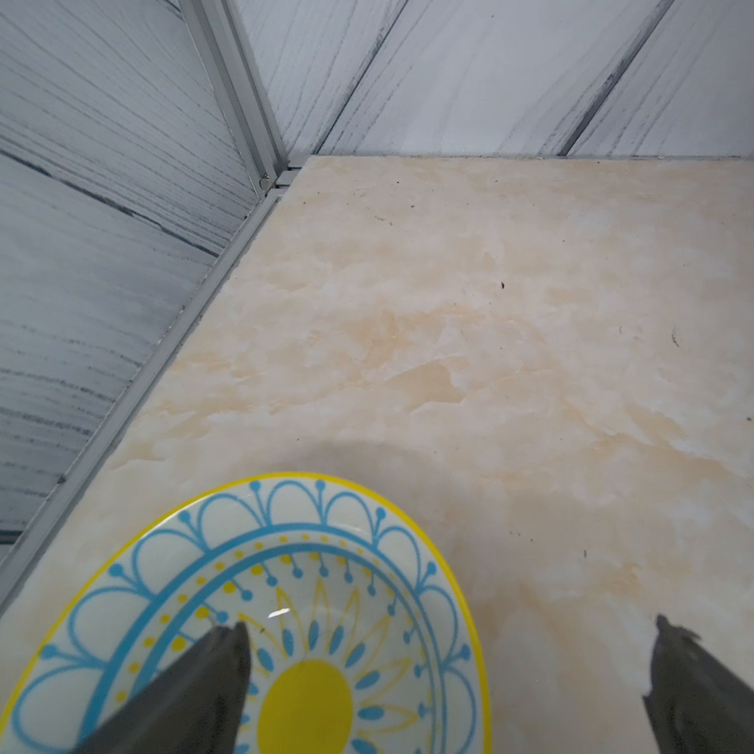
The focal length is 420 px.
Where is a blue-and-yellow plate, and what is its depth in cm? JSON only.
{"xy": [216, 522], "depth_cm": 13.4}
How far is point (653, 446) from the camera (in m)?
0.19
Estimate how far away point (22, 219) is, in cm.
23.1
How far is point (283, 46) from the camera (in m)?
0.32
